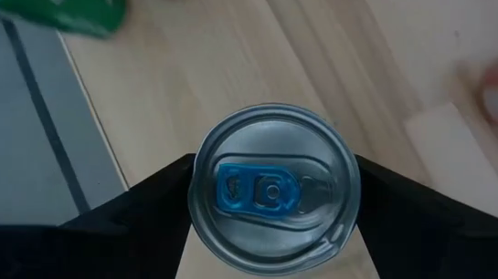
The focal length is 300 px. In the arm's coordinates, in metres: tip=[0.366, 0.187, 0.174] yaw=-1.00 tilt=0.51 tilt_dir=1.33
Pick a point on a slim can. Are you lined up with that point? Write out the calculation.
Slim can: at (275, 191)
Where the gripper would land: (275, 169)
Gap right in the image: about 0.007 m
Gap up in the image: about -0.002 m
Image right, in the arm's axes = (cos(yaw), sin(yaw)) = (cos(-1.00), sin(-1.00)) = (0.540, -0.841)
Image up, in the arm's axes = (-sin(yaw), cos(yaw)) = (0.841, 0.540)
Move = gap right * image right + gap up * image up = 0.007 * (0.540, -0.841) + (-0.002) * (0.841, 0.540) = (0.002, -0.007) m
Target = tip + move = (0.366, 0.187) + (0.002, -0.007) = (0.368, 0.180) m
Length of the move = sqrt(0.002^2 + (-0.007)^2) = 0.007 m
Lined up (within 0.02 m)? 0.007 < 0.02, so yes
